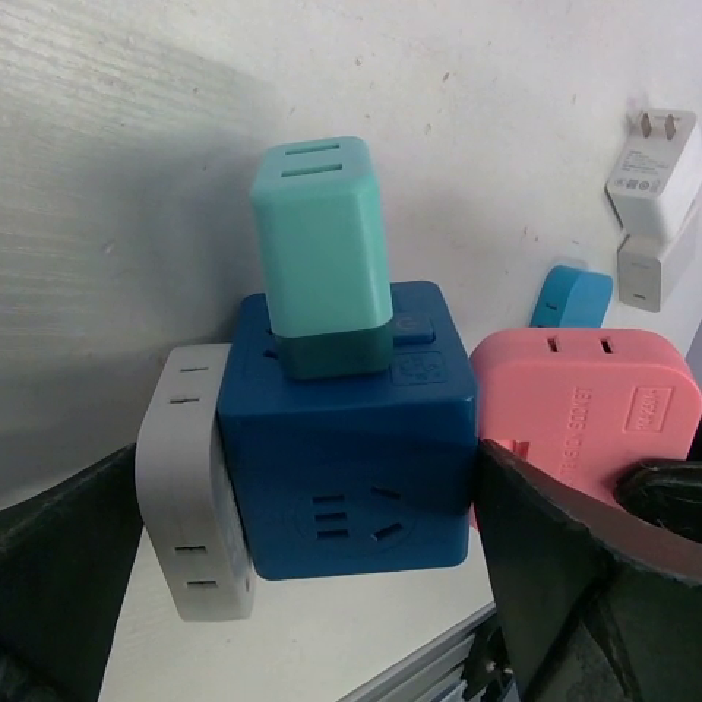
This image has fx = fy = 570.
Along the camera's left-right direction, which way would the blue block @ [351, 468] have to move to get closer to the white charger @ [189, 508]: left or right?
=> Left
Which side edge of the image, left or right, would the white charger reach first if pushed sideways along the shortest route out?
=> Left
